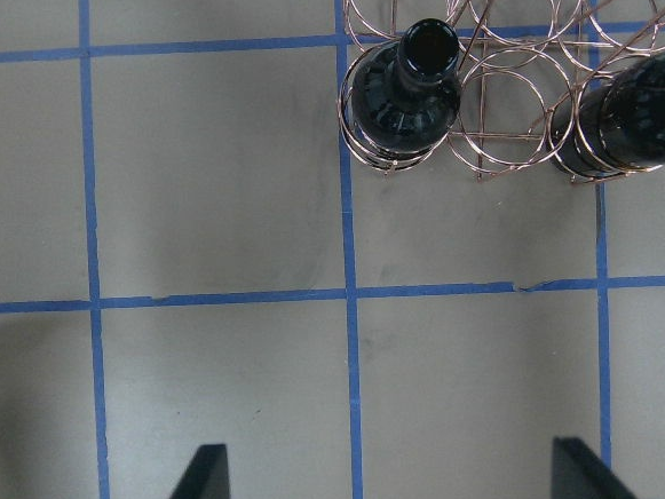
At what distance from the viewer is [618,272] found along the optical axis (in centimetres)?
48.8

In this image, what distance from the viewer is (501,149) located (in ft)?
1.611

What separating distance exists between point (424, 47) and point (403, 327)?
1.006 feet

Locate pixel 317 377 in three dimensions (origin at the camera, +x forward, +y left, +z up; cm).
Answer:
(50.4, 1.4, -12.2)

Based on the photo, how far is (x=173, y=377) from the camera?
0.510 m

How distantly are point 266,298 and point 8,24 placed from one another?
35.6 centimetres

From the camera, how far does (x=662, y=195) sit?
0.485 meters

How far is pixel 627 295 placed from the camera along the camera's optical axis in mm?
488

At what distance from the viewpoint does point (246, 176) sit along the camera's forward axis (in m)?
0.503

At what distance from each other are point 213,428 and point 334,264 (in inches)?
7.69

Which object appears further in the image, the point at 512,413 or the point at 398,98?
the point at 512,413

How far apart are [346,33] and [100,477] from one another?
1.590 ft

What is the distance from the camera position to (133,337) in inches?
20.13

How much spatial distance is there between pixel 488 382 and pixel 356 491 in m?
0.163

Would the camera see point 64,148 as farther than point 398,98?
Yes

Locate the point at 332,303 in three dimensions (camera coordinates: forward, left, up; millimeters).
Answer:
(502, 0, -52)

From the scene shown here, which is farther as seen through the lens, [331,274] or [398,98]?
[331,274]

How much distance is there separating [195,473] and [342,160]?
0.398 meters

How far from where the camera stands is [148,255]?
509 mm

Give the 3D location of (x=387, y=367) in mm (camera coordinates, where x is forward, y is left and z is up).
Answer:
(501, -52, -113)

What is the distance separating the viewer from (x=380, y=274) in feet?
1.637
